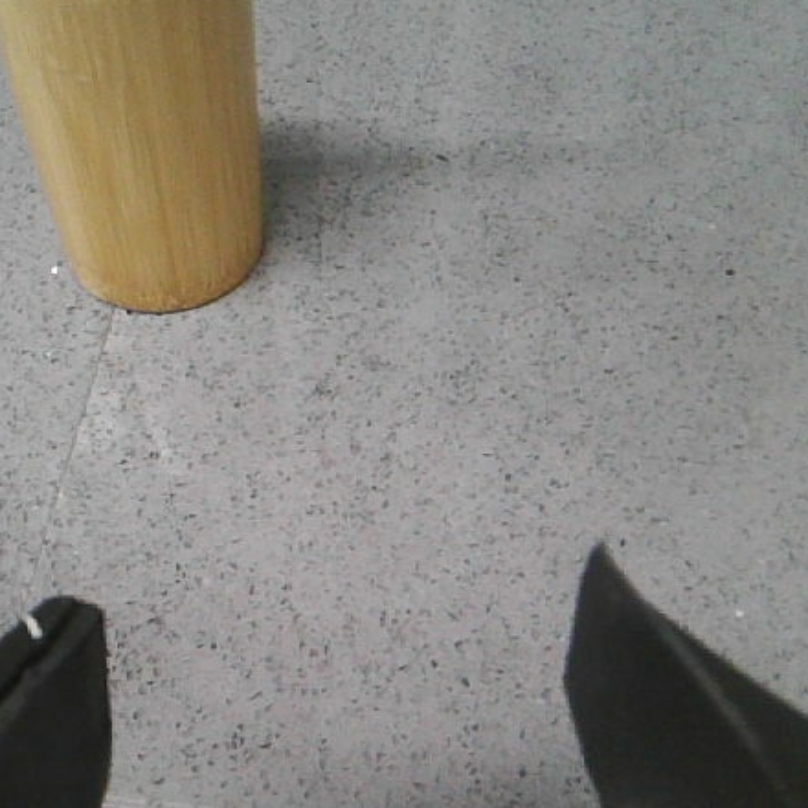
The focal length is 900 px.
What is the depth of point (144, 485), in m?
0.31
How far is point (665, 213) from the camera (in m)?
0.38
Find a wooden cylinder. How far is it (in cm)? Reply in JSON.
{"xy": [131, 78], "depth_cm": 26.1}
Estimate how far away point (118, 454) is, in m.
0.31
